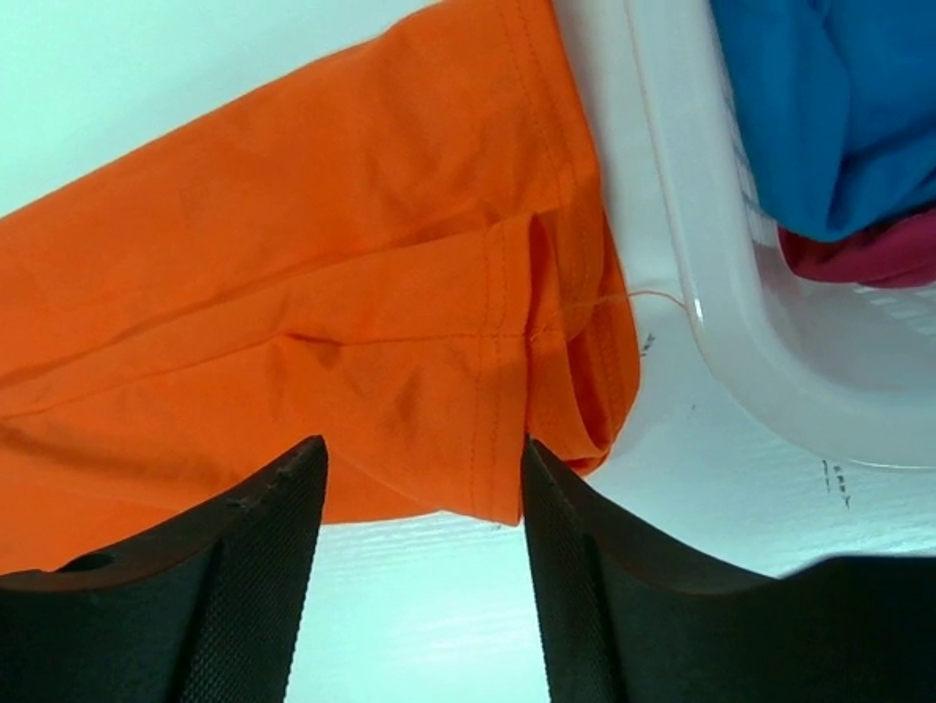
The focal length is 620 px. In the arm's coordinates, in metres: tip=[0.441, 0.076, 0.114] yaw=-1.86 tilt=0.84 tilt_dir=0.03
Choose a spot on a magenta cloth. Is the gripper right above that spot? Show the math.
Magenta cloth: at (892, 256)
Spot straight below the gripper: (495, 412)
Gap right in the picture ≈ 0.110 m
Gap up in the picture ≈ 0.050 m
Picture right, in the arm's axes = (cos(yaw), sin(yaw)) = (cos(-1.86), sin(-1.86)) = (-0.285, -0.958)
Picture up, in the arm's axes = (-sin(yaw), cos(yaw)) = (0.958, -0.285)
Move = gap right * picture right + gap up * picture up = 0.110 * (-0.285, -0.958) + 0.050 * (0.958, -0.285) = (0.017, -0.120) m
Target = tip + move = (0.441, 0.076) + (0.017, -0.120) = (0.458, -0.044) m
Length of the move = sqrt(0.017^2 + (-0.120)^2) = 0.121 m
Lined up (within 0.02 m)? 0.121 >= 0.02, so no
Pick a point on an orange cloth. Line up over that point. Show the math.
Orange cloth: at (363, 259)
Spot straight below the gripper: (495, 412)
Gap right in the picture ≈ -0.055 m
Gap up in the picture ≈ 0.056 m
Picture right, in the arm's axes = (cos(yaw), sin(yaw)) = (cos(-1.86), sin(-1.86)) = (-0.285, -0.958)
Picture up, in the arm's axes = (-sin(yaw), cos(yaw)) = (0.958, -0.285)
Move = gap right * picture right + gap up * picture up = -0.055 * (-0.285, -0.958) + 0.056 * (0.958, -0.285) = (0.069, 0.037) m
Target = tip + move = (0.441, 0.076) + (0.069, 0.037) = (0.510, 0.113) m
Length of the move = sqrt(0.069^2 + 0.037^2) = 0.078 m
Already lined up (within 0.02 m)? 0.078 >= 0.02, so no
